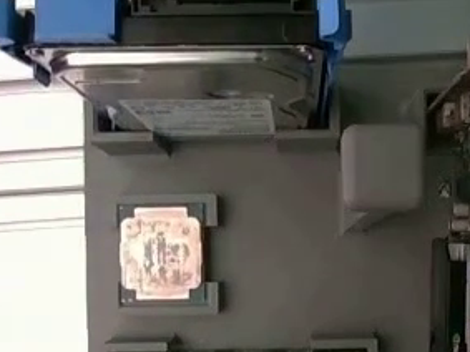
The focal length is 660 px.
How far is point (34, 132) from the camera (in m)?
0.37
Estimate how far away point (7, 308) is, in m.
0.37
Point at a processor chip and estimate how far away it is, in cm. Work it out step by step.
Location: (160, 236)
Opposite edges: (161, 206), (161, 299)
Apparent size = 299 - 206 = 93 px
True size ≈ 5.0 cm
Distance = focal length × true size / apparent size = 660 × 5.0 / 93 = 35.5 cm
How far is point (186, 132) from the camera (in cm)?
33.0
